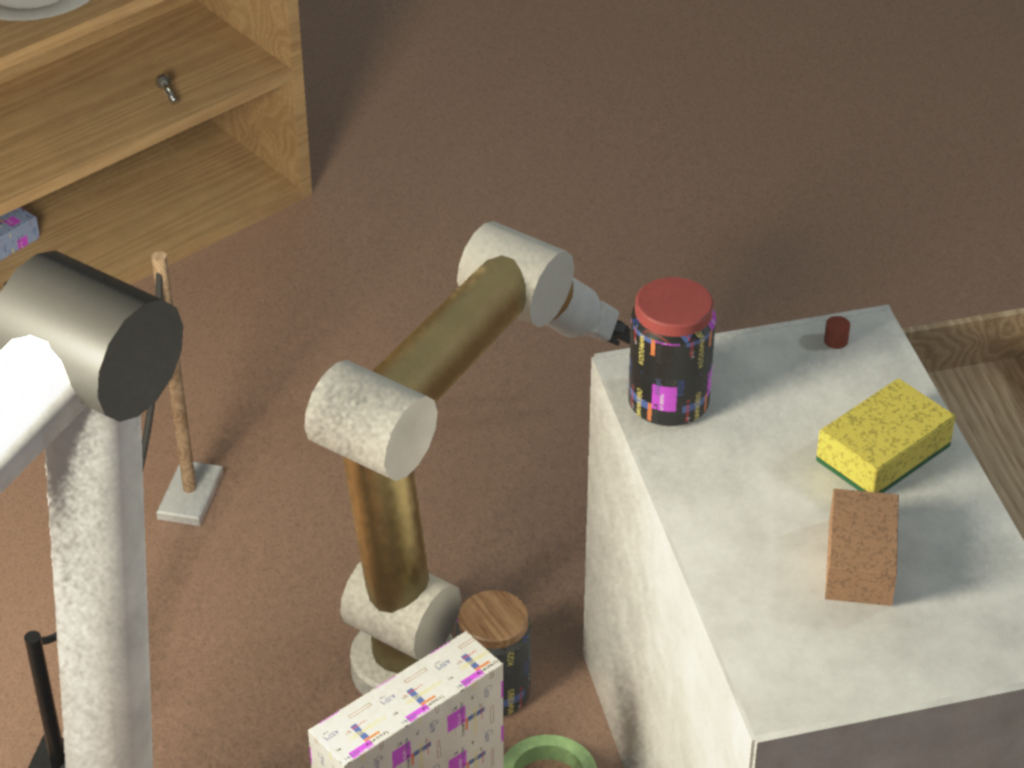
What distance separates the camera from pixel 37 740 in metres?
2.527

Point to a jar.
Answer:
[671, 351]

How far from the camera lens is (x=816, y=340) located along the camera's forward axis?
7.667ft

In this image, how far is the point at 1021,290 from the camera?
3.092m

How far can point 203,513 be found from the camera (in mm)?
2774

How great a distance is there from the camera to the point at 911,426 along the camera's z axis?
2184 millimetres

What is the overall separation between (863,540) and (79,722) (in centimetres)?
74.2

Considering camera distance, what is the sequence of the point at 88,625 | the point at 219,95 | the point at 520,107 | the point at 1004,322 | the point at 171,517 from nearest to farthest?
the point at 88,625 < the point at 1004,322 < the point at 171,517 < the point at 219,95 < the point at 520,107

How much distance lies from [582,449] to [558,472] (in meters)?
0.051

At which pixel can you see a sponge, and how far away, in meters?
(885, 438), 2.172 meters

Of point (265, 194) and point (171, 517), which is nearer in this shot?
point (171, 517)

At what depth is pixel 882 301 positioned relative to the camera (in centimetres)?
307.6

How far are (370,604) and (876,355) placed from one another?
0.606 m

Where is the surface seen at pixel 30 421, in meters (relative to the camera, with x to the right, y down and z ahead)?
(-0.390, 0.030, 1.880)

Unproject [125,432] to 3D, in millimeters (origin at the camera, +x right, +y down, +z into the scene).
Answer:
(-328, 41, 1969)

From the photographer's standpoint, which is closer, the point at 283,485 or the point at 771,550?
the point at 771,550

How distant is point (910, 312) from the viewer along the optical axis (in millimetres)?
3059

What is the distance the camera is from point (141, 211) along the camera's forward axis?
3194 mm

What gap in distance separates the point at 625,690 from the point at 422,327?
0.434 m
